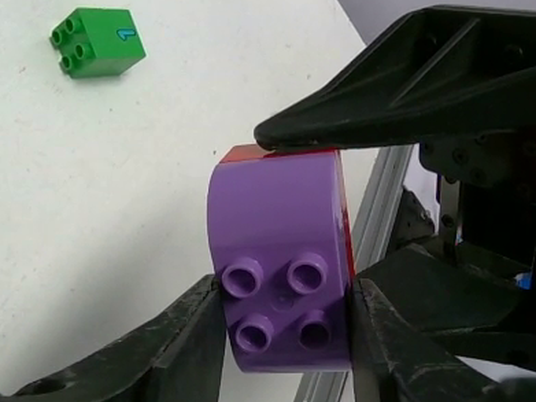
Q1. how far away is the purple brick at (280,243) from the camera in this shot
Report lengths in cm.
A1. 13.0

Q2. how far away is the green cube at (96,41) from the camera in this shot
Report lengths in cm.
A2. 32.1

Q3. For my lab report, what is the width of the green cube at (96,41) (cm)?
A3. 5.3

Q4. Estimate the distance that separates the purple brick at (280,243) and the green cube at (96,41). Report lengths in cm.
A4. 25.3

